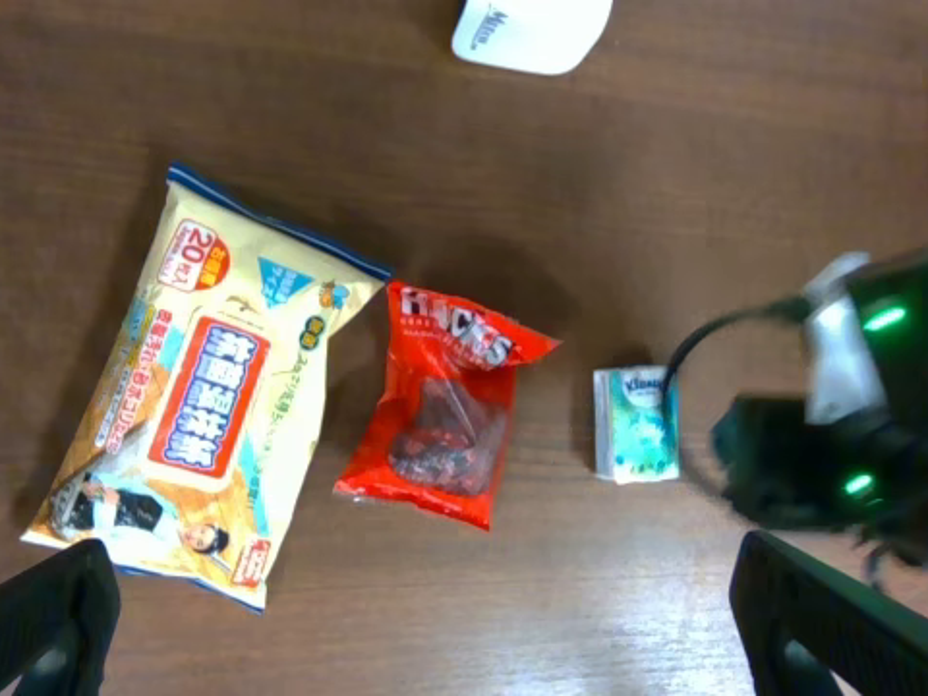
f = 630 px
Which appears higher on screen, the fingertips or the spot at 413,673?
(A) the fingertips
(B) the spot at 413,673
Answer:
A
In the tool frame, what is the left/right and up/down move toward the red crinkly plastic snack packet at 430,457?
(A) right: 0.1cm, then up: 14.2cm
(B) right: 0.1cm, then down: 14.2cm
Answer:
B
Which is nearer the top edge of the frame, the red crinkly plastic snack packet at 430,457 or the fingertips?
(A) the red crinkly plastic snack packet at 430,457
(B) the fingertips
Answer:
A
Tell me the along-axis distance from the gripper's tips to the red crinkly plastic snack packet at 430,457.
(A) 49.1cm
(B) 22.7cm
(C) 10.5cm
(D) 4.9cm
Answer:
B
